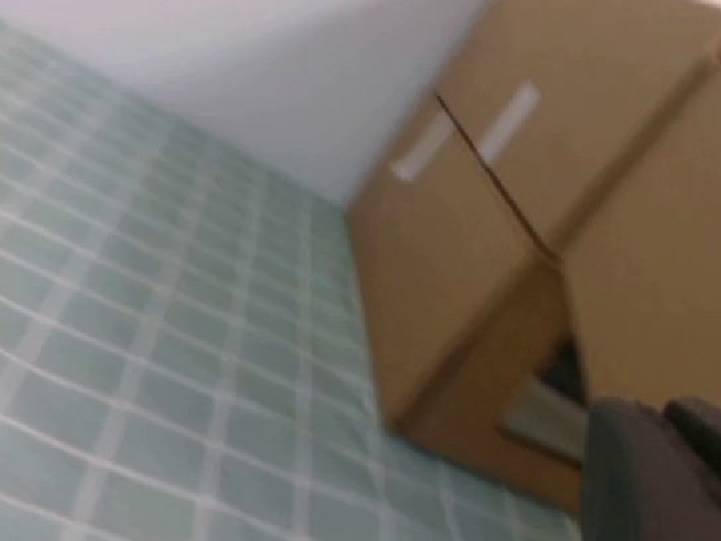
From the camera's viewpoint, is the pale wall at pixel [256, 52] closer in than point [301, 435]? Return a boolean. False
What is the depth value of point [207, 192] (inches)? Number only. 26.2
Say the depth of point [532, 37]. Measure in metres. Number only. 0.591
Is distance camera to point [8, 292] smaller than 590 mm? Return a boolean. True
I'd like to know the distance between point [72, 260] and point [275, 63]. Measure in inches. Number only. 14.5
